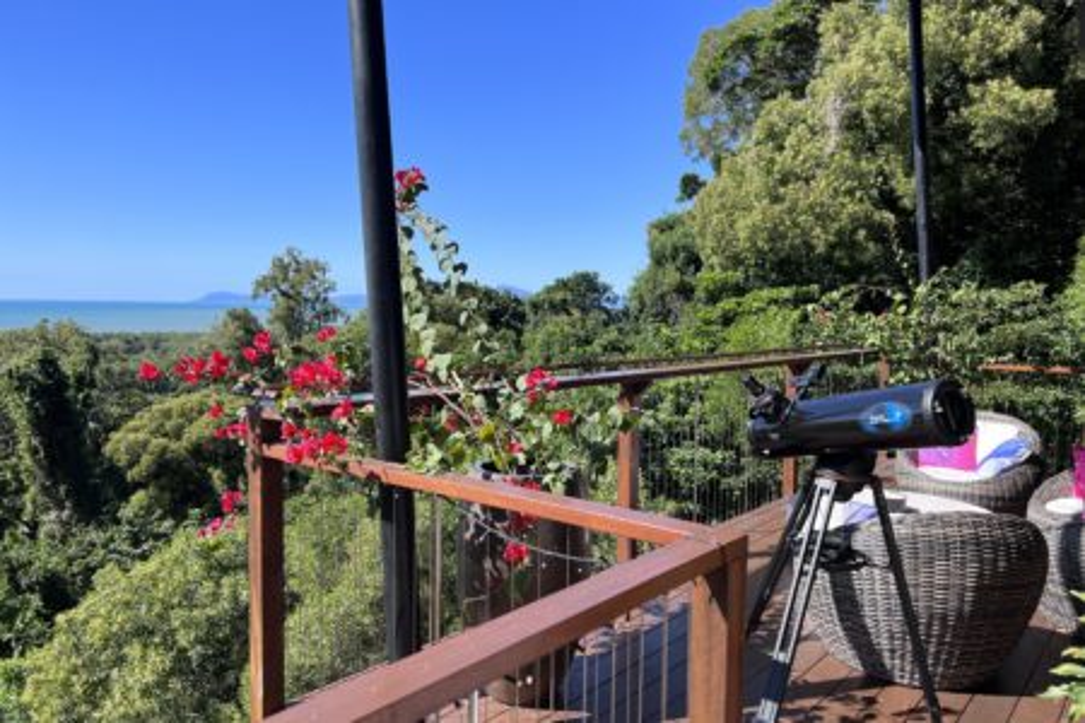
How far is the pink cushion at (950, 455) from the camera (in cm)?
383.8
